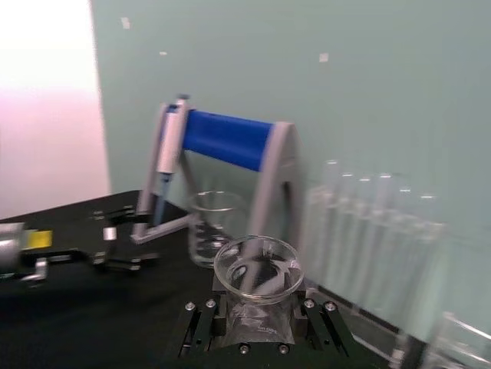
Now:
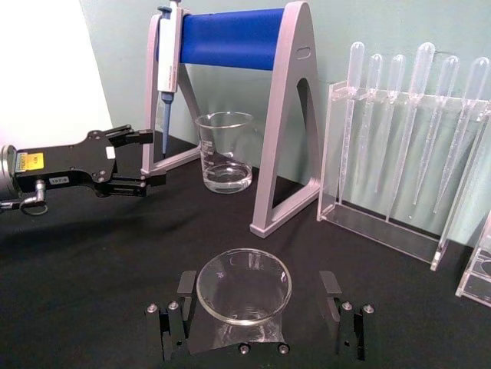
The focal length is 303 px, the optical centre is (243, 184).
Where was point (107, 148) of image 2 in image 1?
[108, 229]
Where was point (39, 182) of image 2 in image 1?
[42, 260]
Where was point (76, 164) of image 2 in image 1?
[77, 245]
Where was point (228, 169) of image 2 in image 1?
[214, 243]
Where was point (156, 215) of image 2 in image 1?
[143, 287]
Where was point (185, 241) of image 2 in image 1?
[167, 318]
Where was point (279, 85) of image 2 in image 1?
[265, 187]
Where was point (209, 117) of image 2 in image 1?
[202, 194]
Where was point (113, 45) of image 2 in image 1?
[122, 111]
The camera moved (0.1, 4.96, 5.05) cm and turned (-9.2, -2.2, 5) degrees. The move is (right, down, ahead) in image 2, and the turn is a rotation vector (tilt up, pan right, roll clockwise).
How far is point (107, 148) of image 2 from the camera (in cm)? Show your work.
Match in image 1: (108, 229)
Lens distortion: small
With the camera's turn undone = (108, 229) rotated by (9.2, 2.2, -5) degrees = (126, 190)
Parallax in y = 190 − 148 = 42 px
Pixels from centre = 190 − 184 = 6 px
Depth = (focal length × move down − pixels from centre × move ahead) / parallax = (303 × 4.96 − 6 × 5.05) / 42 = (1502.88 − 30.3) / 42 = 1472.58 / 42 = 35.1 cm
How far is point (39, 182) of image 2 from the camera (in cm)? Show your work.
Match in image 1: (42, 260)
Lens distortion: small
With the camera's turn undone = (42, 260) rotated by (9.2, 2.2, -5) degrees = (69, 224)
Parallax in y = 224 − 182 = 42 px
Pixels from centre = 224 − 184 = 40 px
Depth = (focal length × move down − pixels from centre × move ahead) / parallax = (303 × 4.96 − 40 × 5.05) / 42 = (1502.88 − 202) / 42 = 1300.88 / 42 = 31.0 cm
